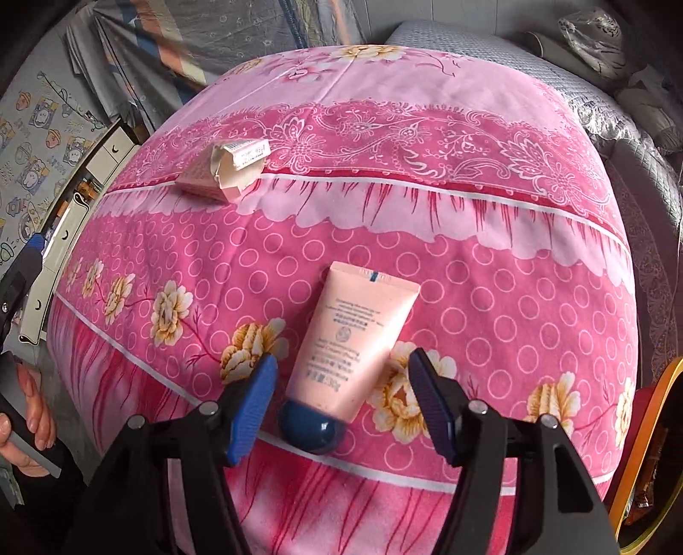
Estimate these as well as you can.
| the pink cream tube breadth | 1.6 inches |
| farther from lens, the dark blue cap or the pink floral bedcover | the pink floral bedcover |
